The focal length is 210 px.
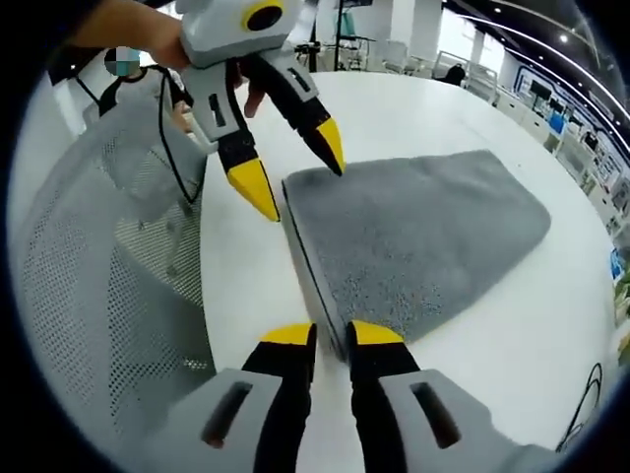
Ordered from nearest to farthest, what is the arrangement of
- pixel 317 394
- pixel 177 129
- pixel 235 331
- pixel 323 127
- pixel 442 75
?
pixel 317 394, pixel 235 331, pixel 323 127, pixel 177 129, pixel 442 75

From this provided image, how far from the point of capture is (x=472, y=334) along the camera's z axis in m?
0.127

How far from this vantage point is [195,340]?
0.127 meters

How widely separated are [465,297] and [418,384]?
132mm

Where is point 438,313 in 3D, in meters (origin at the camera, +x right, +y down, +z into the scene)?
(0.089, 0.066, 0.138)

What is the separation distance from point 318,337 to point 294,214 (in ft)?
0.357

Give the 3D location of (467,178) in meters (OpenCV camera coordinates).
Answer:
(0.199, -0.073, 0.240)

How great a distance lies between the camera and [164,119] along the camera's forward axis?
20.4cm

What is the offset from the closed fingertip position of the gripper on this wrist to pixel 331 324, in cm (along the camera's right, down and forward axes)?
(-0.8, 1.0, 0.7)

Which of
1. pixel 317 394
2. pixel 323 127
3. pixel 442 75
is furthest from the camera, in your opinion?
pixel 442 75

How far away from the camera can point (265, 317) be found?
0.469 feet

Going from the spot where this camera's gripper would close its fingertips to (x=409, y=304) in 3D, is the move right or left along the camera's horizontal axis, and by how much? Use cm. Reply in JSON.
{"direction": "right", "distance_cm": 5.2}

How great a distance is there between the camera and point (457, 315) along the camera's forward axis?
0.456ft

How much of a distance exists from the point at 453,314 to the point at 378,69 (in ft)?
11.317

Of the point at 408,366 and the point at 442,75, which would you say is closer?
the point at 408,366

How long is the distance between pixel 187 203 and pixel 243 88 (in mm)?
544

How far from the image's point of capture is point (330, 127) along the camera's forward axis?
0.169 metres

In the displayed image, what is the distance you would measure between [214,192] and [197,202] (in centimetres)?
2.8

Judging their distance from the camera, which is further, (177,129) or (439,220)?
(177,129)

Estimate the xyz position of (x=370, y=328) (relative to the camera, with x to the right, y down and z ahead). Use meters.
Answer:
(0.024, 0.052, 0.100)

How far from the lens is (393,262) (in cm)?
16.4

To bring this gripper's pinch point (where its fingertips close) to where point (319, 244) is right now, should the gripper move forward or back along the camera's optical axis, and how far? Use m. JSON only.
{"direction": "forward", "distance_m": 0.045}

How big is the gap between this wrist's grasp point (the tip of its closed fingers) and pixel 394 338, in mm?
45

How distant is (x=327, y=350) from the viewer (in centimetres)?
13.0

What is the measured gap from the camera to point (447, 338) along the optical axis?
0.423ft

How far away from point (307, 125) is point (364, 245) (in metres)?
0.113

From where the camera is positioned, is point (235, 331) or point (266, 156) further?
point (266, 156)
